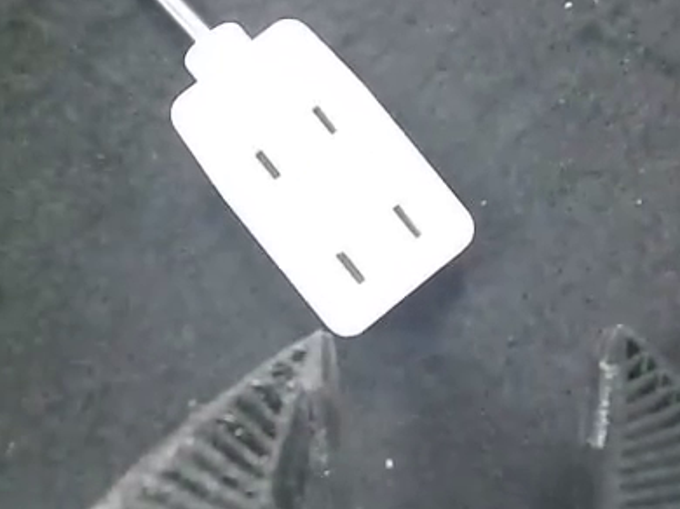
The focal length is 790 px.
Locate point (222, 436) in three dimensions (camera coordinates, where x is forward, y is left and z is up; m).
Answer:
(0.106, 0.015, -0.024)

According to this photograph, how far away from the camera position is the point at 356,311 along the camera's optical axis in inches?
5.04

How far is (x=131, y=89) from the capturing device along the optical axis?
149 mm

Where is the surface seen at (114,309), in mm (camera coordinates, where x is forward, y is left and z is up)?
(149, 41, -10)

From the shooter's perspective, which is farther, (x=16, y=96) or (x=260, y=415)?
(x=16, y=96)

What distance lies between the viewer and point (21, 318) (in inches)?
5.87

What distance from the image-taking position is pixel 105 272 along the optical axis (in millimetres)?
149

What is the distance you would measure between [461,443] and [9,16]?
114 mm

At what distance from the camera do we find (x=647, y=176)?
5.85 inches

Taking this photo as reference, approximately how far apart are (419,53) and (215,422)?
0.079m

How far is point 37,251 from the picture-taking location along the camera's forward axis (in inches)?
5.87

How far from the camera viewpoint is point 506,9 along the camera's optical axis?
0.488 feet

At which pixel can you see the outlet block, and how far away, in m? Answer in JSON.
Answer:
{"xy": [323, 199], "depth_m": 0.130}

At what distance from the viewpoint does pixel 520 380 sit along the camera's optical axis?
0.148 metres

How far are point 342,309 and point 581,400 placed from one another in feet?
0.175

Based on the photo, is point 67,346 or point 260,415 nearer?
point 260,415

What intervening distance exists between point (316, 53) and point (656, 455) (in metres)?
0.081
